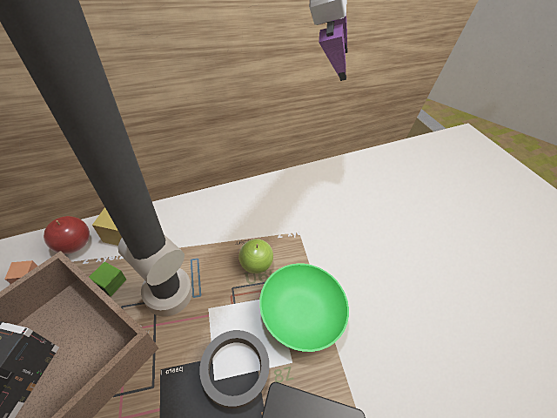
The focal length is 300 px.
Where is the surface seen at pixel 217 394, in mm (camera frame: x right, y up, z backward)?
(-84, -252, -411)

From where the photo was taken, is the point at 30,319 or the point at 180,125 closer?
the point at 30,319

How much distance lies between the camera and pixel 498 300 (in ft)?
1.89

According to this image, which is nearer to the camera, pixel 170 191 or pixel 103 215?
pixel 103 215

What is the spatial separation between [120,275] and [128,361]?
15.1 cm

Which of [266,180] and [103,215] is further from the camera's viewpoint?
[266,180]

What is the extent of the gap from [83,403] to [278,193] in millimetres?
489

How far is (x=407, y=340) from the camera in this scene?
0.51m

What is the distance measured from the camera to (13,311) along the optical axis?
0.44 metres

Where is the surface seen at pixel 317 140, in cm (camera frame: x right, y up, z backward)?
(13.1, 23.0, -101.7)

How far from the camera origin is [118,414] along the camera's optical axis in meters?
0.41

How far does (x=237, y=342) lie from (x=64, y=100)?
40.2 centimetres

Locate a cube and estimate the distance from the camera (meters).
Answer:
(108,278), 0.487 meters

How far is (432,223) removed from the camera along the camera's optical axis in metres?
0.69

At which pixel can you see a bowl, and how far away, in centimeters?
(304, 307), 52.2 centimeters

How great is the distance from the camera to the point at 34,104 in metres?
0.58

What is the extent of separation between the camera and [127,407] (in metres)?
0.41

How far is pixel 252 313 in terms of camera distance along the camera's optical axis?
510 millimetres

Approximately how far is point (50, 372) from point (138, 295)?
0.479 feet
